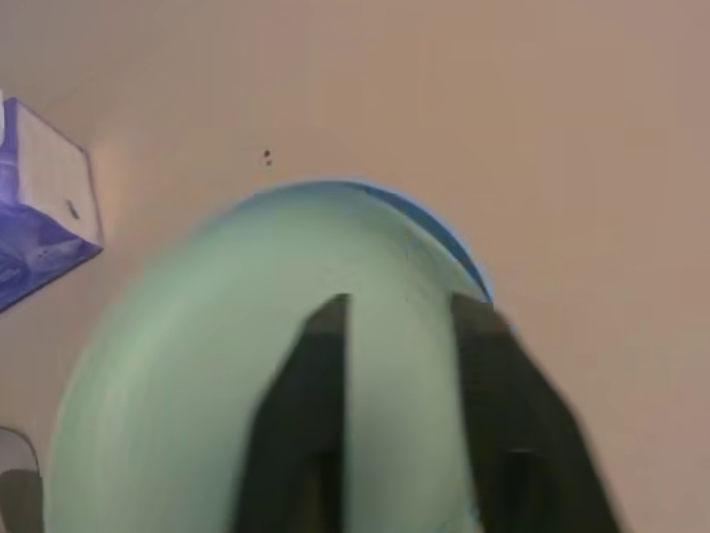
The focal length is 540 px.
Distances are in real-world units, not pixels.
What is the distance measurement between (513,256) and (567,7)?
0.153 metres

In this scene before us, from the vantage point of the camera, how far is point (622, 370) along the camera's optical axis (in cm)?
21.0

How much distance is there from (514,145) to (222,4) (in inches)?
10.47

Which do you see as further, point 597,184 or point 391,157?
point 391,157

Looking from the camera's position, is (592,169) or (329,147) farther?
(329,147)

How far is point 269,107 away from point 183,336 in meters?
0.164

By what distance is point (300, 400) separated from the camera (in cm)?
9.3

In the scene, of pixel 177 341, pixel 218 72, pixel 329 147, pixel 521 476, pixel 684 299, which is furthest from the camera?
pixel 218 72

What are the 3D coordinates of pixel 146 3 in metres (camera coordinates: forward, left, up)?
(0.450, 0.174, 0.219)

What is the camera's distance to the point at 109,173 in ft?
1.221

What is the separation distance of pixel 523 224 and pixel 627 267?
0.049 m

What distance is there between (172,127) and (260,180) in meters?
0.096

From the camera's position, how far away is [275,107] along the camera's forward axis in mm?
344

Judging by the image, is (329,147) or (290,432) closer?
(290,432)

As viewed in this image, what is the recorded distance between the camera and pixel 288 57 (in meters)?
0.359

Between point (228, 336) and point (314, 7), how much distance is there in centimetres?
24.3

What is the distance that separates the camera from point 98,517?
0.201 metres

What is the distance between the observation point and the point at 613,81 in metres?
0.268

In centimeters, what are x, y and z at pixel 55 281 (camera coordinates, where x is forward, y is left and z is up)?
(34.7, 19.5, -1.0)

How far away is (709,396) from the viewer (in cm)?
19.6

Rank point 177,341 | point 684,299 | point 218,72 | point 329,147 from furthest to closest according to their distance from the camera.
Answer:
point 218,72 > point 329,147 > point 177,341 > point 684,299

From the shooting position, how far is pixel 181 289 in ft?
0.860

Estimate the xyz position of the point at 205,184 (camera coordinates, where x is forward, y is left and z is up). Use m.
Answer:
(0.336, 0.094, 0.051)
